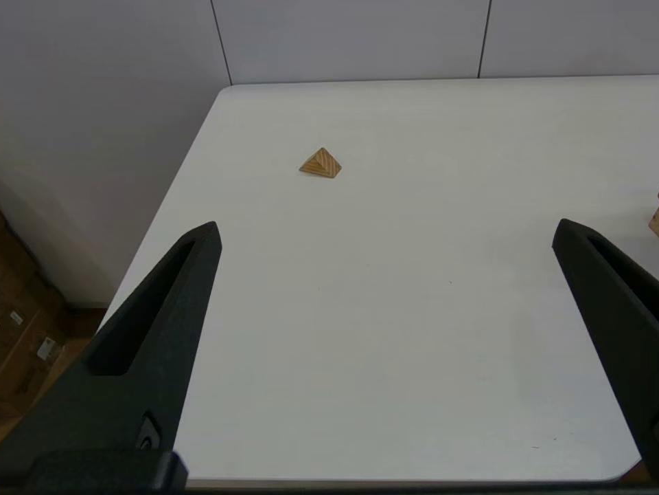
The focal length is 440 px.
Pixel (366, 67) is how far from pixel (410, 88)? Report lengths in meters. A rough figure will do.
0.08 meters
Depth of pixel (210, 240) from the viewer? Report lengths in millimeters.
110 millimeters
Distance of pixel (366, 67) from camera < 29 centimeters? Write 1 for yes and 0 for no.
0
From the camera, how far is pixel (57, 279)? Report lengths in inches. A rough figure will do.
47 inches
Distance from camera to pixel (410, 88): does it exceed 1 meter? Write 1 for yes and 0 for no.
0
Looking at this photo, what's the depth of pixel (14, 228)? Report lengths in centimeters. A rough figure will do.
107 centimeters
